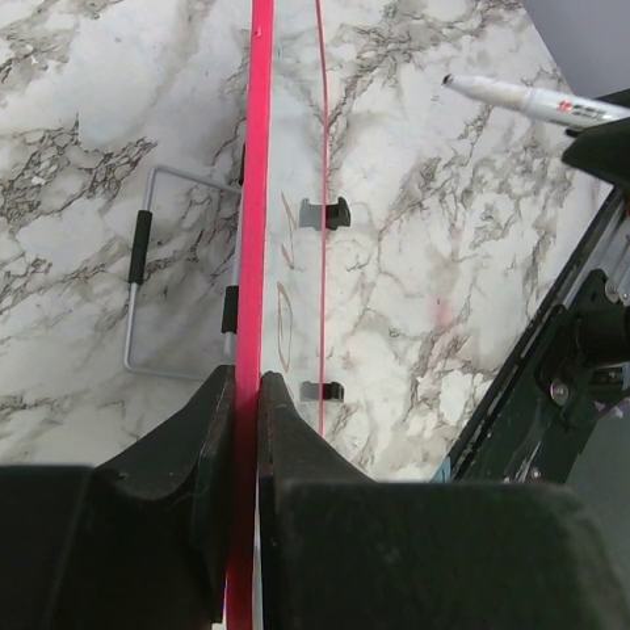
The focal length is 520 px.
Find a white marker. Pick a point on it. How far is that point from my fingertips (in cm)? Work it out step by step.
Where the fingertips would meet: pixel (243, 386), depth ≈ 14.9 cm
White marker: pixel (549, 105), depth ≈ 17.6 cm
Ahead = object depth - fingertip depth = 17.6 - 14.9 = 2.7 cm
Right of the fingertips ≈ 10.4 cm
Down from the fingertips ≈ -9.3 cm
Total distance = √(ahead² + right² + down²) = √(2.7² + 10.4² + (-9.3)²) = 14.2 cm
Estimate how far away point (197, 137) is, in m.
0.40
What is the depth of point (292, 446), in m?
0.09
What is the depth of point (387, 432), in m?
0.45
